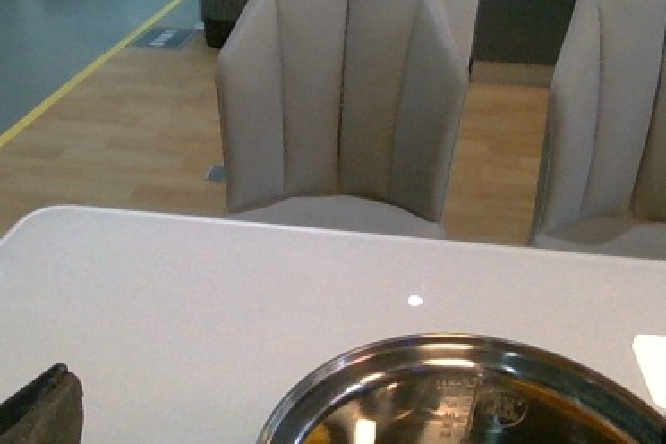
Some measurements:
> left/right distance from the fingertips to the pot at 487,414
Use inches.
4.0 in to the right
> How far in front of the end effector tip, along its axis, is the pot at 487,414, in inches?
9.6 in
